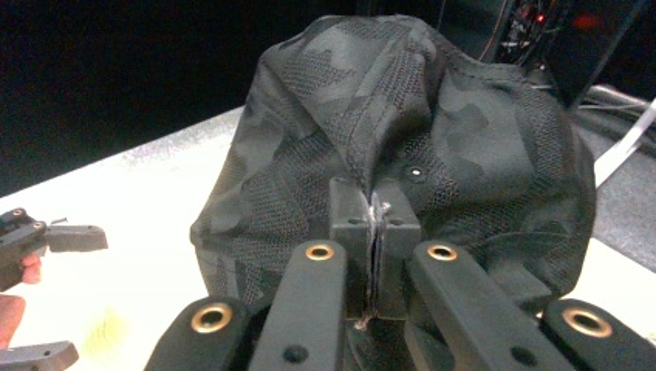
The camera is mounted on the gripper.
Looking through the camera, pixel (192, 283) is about 371 millimeters away.
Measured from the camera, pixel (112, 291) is 366 millimeters away.
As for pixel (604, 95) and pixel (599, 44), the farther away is pixel (604, 95).
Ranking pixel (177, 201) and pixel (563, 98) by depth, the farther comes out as pixel (563, 98).
